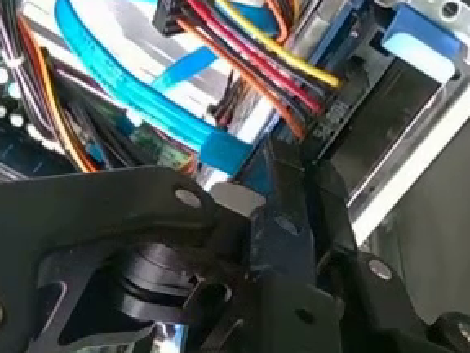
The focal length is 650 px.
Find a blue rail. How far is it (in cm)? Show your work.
Location: (423, 25)
Endpoints: (389, 23), (457, 63)
Size in pixels = sqrt((457 - 389)**2 + (63 - 23)**2) = 79 px
Physical size ~ 1.7 cm
Depth = focal length * physical size / size in pixels = 650 * 1.7 / 79 = 14.0 cm
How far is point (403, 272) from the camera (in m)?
0.289
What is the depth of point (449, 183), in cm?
28.7
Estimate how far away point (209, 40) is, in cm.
15.7
